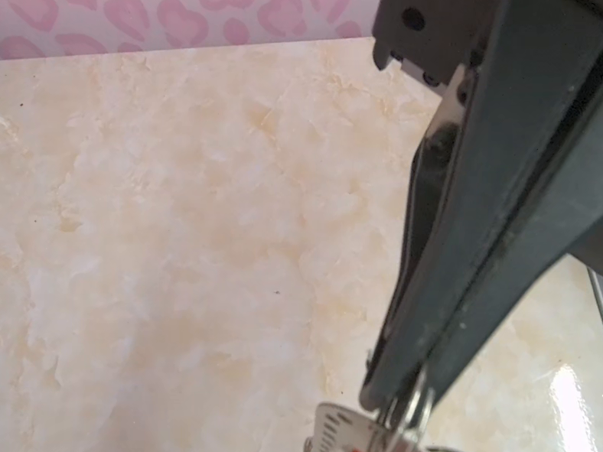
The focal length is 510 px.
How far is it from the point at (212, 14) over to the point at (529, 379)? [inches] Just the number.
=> 21.8
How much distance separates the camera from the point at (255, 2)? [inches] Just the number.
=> 26.1
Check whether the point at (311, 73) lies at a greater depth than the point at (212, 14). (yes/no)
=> No.
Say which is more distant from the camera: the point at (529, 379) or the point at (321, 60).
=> point at (321, 60)
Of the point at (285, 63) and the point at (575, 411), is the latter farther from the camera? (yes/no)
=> No.
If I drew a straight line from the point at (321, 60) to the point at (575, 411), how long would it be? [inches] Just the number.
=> 16.9
